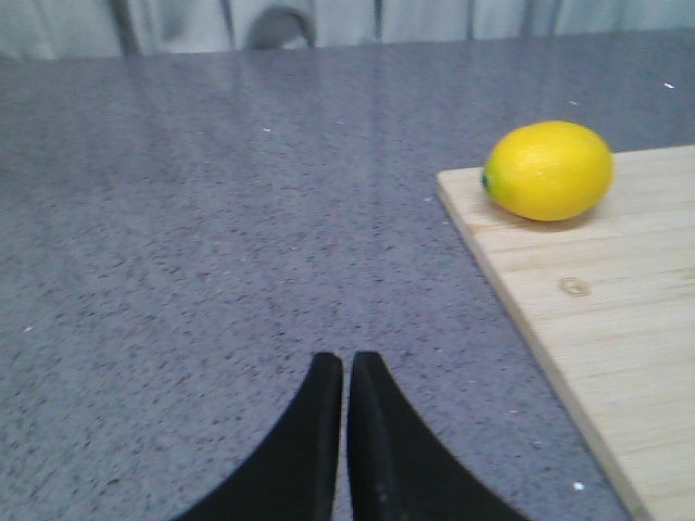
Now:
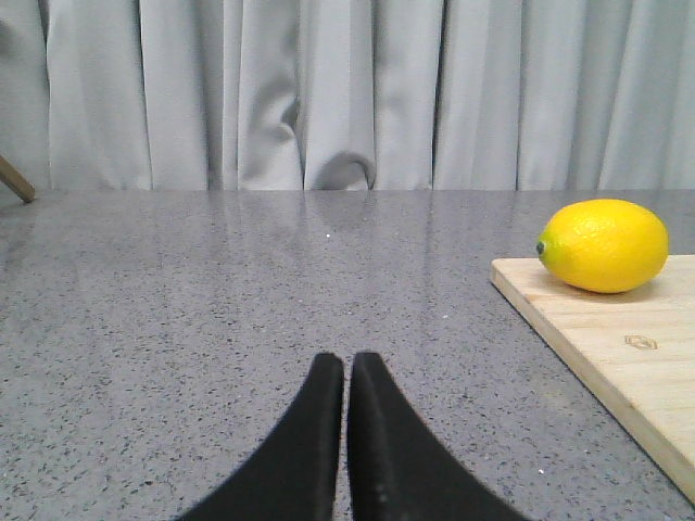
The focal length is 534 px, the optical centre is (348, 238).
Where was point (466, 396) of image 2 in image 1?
[409, 353]
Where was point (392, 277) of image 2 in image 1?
[338, 192]
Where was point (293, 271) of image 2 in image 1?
[233, 190]
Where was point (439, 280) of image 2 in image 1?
[385, 194]
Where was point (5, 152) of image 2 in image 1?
out of view
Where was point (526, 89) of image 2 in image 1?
out of view
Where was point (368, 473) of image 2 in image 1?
on the gripper
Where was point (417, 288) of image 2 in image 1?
[363, 207]
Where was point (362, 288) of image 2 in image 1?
[307, 211]
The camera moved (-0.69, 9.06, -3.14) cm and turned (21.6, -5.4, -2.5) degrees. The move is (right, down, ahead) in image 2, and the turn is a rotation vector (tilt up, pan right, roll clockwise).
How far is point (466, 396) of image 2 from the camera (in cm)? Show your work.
Match in image 1: (409, 353)
Lens distortion: small
Without the rotation = (409, 353) rotated by (-21.6, 5.4, 2.5) degrees = (466, 604)
Shift in y = 604 - 396 = 208 px
Pixels from centre = 604 - 238 = 366 px
Depth = (focal length * move down - pixels from centre * move ahead) / shift = (534 * 9.06 - 366 * (-3.14)) / 208 = (4838.04 - (-1149.24)) / 208 = 5987.28 / 208 = 28.8 cm
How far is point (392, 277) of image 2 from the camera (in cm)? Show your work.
Match in image 1: (338, 192)
Lens distortion: small
Without the rotation = (338, 192) rotated by (-21.6, 5.4, 2.5) degrees = (387, 399)
Shift in y = 399 - 277 = 122 px
Pixels from centre = 399 - 238 = 161 px
Depth = (focal length * move down - pixels from centre * move ahead) / shift = (534 * 9.06 - 161 * (-3.14)) / 122 = (4838.04 - (-505.54)) / 122 = 5343.58 / 122 = 43.8 cm
